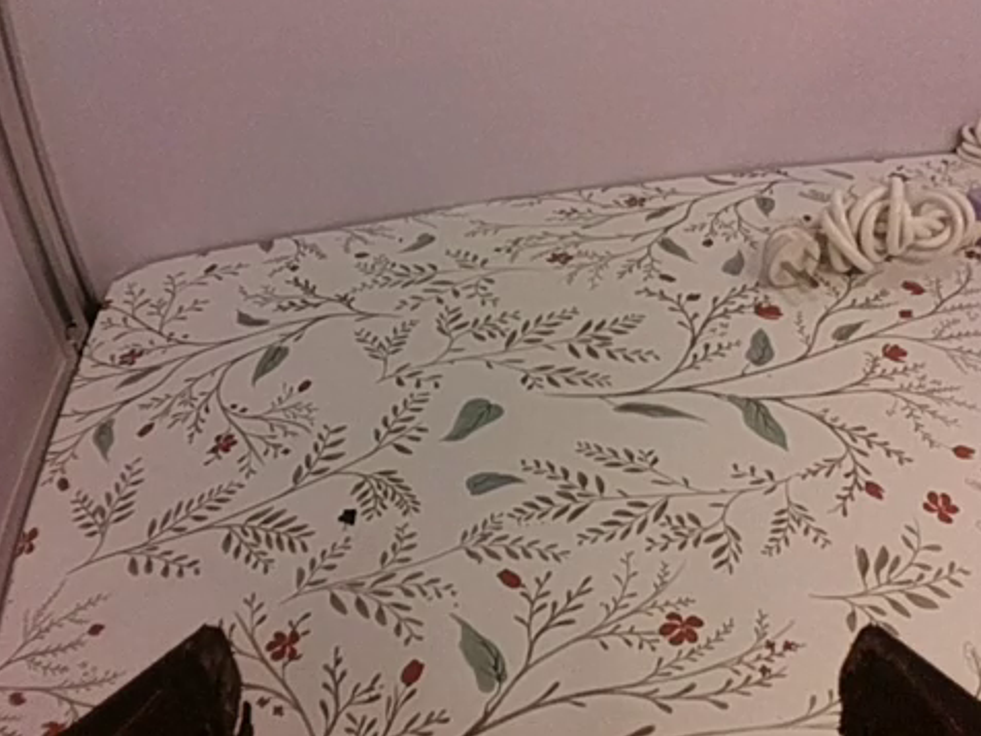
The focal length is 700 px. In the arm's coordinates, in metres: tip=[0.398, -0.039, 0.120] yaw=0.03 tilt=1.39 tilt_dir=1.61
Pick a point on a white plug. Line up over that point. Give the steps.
White plug: at (790, 258)
Spot straight below the gripper: below the picture
Gap right in the picture ≈ 0.139 m
Gap up in the picture ≈ 0.286 m
Picture right, in the arm's axes = (cos(yaw), sin(yaw)) = (cos(0.03), sin(0.03)) = (1.000, 0.030)
Picture up, in the arm's axes = (-sin(yaw), cos(yaw)) = (-0.030, 1.000)
Move = gap right × picture right + gap up × picture up = 0.139 × (1.000, 0.030) + 0.286 × (-0.030, 1.000) = (0.130, 0.290) m
New position = tip + move = (0.398, -0.039) + (0.130, 0.290) = (0.528, 0.251) m
Distance to move = √(0.130² + 0.290²) = 0.318 m
Already lined up (within 0.02 m)? 0.318 ≥ 0.02, so no
